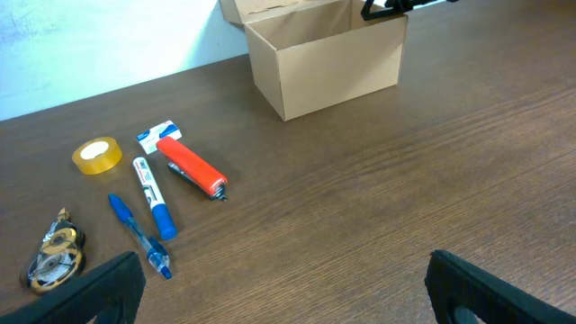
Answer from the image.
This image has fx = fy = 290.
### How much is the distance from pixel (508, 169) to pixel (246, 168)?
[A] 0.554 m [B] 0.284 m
B

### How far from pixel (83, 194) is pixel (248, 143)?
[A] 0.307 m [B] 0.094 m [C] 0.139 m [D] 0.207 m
D

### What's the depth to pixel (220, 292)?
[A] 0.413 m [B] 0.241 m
B

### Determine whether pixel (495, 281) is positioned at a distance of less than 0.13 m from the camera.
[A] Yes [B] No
A

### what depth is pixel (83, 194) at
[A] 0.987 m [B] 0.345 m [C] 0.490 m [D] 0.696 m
B

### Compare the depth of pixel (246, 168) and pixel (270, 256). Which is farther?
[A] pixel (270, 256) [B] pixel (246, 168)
B

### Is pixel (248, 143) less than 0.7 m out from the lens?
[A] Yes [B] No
A

